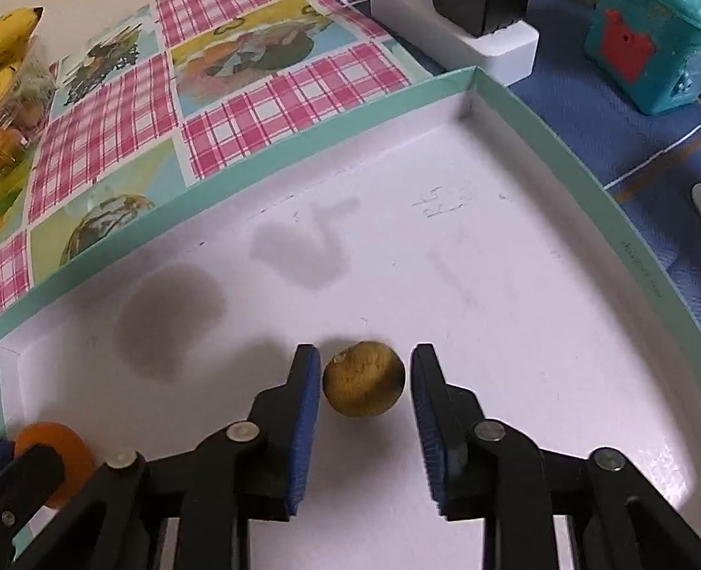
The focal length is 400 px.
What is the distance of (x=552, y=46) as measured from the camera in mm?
201

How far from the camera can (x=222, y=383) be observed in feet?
0.480

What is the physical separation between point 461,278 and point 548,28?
204 millimetres

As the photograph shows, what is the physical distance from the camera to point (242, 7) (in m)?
0.256

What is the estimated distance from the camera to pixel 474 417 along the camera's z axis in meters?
0.084

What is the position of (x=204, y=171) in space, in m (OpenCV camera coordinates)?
(-0.072, -0.054, 0.183)

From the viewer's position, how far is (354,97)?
0.612ft

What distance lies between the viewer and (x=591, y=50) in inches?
7.40

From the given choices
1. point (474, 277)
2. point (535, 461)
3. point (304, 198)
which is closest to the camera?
point (535, 461)

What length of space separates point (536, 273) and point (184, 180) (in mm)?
166

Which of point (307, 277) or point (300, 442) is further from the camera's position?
point (307, 277)

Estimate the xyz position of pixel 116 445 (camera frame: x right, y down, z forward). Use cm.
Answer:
(-9.9, 7.0, 14.1)

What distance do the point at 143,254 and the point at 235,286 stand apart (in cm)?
4.6

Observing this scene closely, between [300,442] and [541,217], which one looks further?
[541,217]

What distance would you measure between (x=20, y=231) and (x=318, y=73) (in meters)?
0.210

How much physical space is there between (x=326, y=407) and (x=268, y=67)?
184 millimetres

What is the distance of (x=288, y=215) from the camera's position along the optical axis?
16.9 centimetres

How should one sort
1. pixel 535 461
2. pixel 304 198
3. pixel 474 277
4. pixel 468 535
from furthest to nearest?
1. pixel 304 198
2. pixel 474 277
3. pixel 468 535
4. pixel 535 461

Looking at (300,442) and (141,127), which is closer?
(300,442)

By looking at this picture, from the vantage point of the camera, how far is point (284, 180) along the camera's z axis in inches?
6.50

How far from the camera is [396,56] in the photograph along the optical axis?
19.4 centimetres

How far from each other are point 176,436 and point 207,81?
19.4 centimetres

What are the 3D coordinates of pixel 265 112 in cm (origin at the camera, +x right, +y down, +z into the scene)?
(-4.4, -8.8, 19.0)
